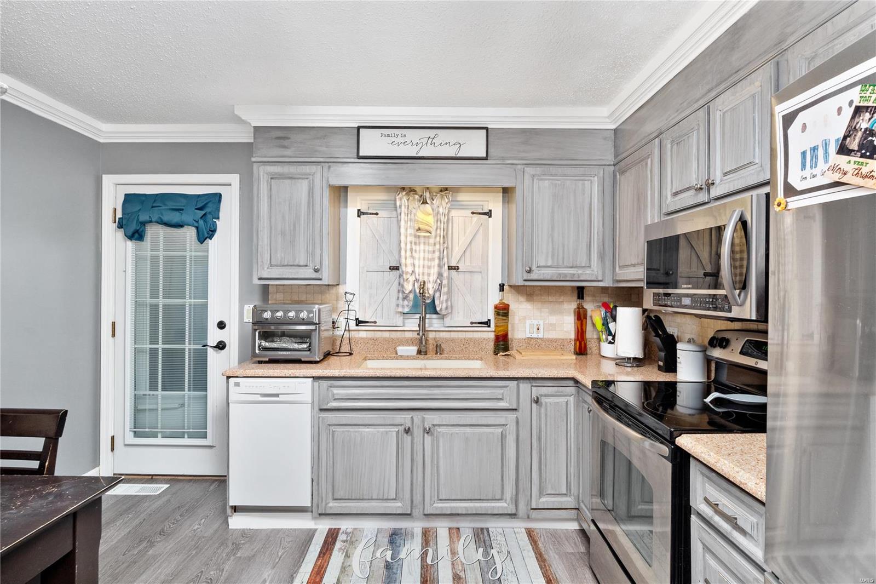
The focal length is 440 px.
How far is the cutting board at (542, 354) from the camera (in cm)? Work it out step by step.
Endpoints: (509, 353), (574, 354)
Real span ≈ 42.8 cm
Span in the image = √((574 − 509)² + (354 − 353)²) = 65 px
Distance from the camera = focal length × real span / span in the image = 440 × 42.8 / 65 = 289.7 cm
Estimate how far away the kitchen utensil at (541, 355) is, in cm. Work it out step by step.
Endpoints: (509, 354), (574, 354)
Real span ≈ 43.1 cm
Span in the image = 574 − 509 = 65 px
Distance from the camera = focal length × real span / span in the image = 440 × 43.1 / 65 = 291.8 cm
